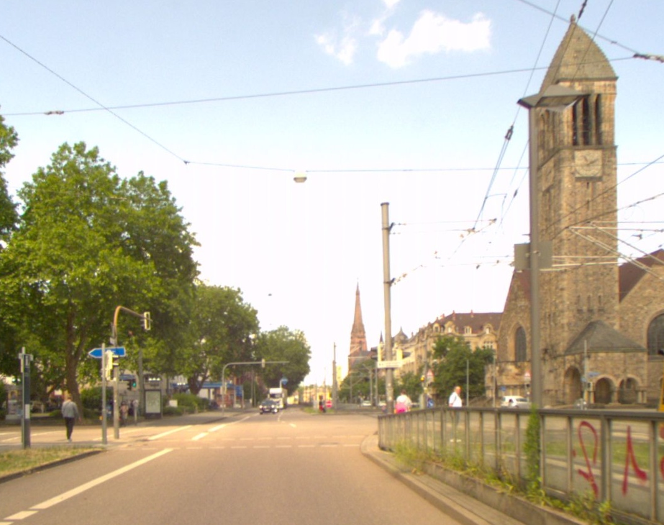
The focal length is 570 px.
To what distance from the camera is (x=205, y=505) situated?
26.4ft

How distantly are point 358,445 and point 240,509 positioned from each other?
10.4 m

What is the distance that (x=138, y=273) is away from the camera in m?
32.5

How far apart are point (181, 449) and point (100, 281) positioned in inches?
659

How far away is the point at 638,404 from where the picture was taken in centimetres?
6537

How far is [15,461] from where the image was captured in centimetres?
1269

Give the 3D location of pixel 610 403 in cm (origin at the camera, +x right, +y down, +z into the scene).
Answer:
(3085, 1609, 6545)

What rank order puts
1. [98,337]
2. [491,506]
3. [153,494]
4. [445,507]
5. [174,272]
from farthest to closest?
1. [98,337]
2. [174,272]
3. [153,494]
4. [445,507]
5. [491,506]

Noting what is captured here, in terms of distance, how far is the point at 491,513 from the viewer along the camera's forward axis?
6405 millimetres

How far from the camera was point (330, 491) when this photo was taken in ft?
30.5

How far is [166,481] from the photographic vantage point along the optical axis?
10466 mm

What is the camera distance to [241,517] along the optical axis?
716 cm

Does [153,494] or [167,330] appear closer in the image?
[153,494]

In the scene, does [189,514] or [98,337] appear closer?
[189,514]

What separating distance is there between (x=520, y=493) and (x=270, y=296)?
3957cm

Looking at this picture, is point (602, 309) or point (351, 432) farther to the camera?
point (602, 309)

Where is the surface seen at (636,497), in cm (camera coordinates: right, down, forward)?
(221, 171, 411)

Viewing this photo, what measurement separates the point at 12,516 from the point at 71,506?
963mm

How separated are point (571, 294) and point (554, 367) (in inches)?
366

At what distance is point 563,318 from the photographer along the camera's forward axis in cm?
7451

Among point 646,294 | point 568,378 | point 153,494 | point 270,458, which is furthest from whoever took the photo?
point 646,294

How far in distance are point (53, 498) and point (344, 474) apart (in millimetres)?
5778

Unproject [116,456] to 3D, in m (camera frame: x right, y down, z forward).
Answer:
(-6.35, 5.50, 15.10)
